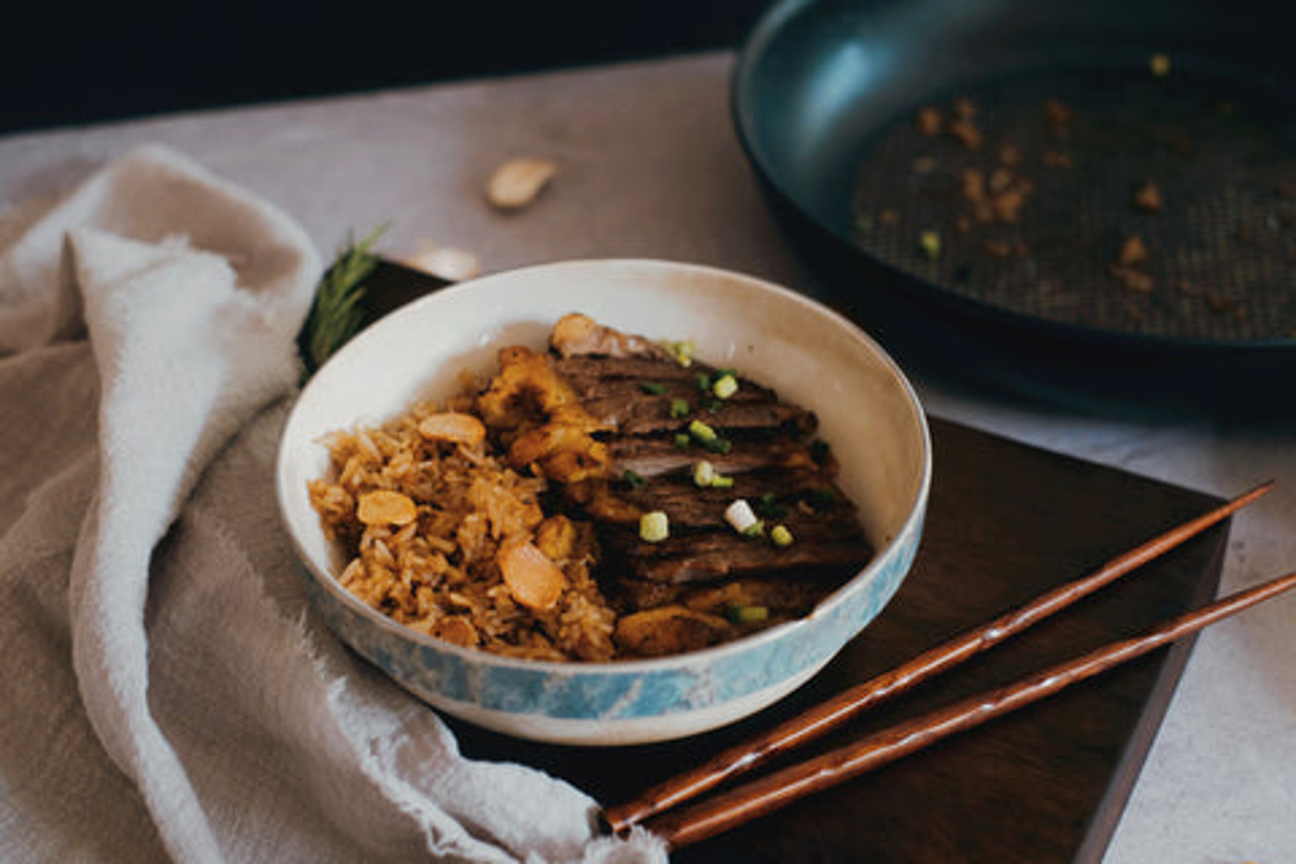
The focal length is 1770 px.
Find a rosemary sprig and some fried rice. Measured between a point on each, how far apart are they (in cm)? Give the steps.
Rosemary sprig: at (338, 303), depth ≈ 58.2 cm
Fried rice: at (460, 541), depth ≈ 45.8 cm
Offset in the image plane ≈ 8.8 cm
Depth offset = 58.2 - 45.8 = 12.4 cm
Straight-line distance = sqrt(offset in the image plane^2 + depth offset^2) = sqrt(8.8^2 + 12.4^2) = 15.2 cm
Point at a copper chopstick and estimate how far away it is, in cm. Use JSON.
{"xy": [905, 676], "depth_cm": 45.5}
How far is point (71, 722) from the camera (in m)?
0.47
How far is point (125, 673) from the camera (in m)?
0.44
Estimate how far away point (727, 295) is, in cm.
52.6
